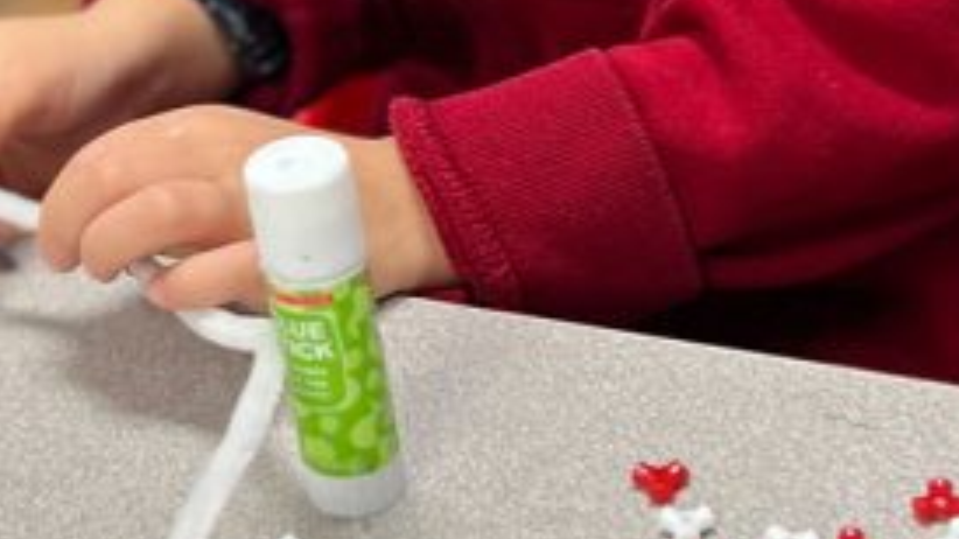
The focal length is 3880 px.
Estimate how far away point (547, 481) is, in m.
0.73
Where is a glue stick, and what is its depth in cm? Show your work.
Position in the image: (327, 323)
Opposite edges: (292, 138), (362, 516)
Size in pixels = √((362 − 292)² + (516 − 138)²) = 384 px
Actual size ≈ 7.0 cm
Depth = focal length × actual size / size in pixels = 3880 × 7.0 / 384 = 70.7 cm
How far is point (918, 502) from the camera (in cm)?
70.6
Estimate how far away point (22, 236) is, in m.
0.83
